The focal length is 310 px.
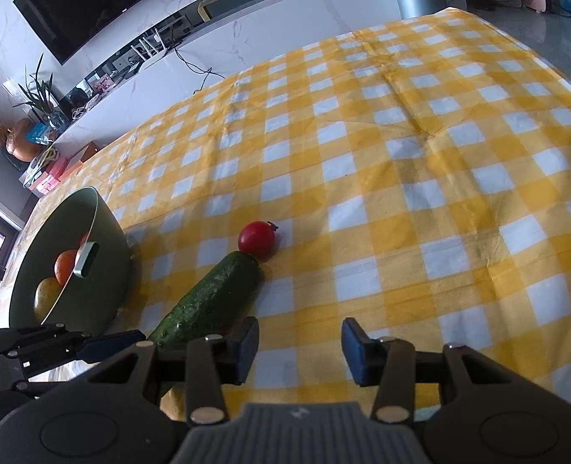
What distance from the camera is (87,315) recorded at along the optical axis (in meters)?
0.24

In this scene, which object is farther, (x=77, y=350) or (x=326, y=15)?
(x=326, y=15)

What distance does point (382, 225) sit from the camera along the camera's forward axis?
22.4 centimetres

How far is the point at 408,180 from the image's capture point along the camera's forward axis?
237 mm

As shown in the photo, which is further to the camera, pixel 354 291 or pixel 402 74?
pixel 402 74

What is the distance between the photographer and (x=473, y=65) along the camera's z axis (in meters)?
0.29

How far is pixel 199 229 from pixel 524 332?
0.29 metres

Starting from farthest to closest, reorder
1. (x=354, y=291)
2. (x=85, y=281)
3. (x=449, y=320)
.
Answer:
(x=85, y=281), (x=354, y=291), (x=449, y=320)

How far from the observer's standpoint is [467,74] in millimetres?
290

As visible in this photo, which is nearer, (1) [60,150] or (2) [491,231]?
(2) [491,231]

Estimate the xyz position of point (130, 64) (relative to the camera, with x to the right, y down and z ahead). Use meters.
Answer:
(-1.027, -1.109, 1.681)

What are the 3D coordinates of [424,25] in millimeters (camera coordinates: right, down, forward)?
(221, -345, 399)

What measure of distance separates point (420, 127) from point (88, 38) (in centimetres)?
208.8

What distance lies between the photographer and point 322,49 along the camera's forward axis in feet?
1.49

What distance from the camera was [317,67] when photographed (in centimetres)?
41.8

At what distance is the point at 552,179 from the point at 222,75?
5.735ft

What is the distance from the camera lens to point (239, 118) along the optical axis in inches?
16.03

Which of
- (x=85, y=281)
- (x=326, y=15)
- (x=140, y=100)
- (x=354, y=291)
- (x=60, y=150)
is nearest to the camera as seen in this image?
(x=354, y=291)

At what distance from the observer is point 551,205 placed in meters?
0.17

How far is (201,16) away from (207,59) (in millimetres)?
372

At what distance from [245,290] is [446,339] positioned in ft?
0.47

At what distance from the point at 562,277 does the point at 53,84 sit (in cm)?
267.0

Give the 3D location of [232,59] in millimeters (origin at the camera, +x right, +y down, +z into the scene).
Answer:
(-296, -944, 1533)
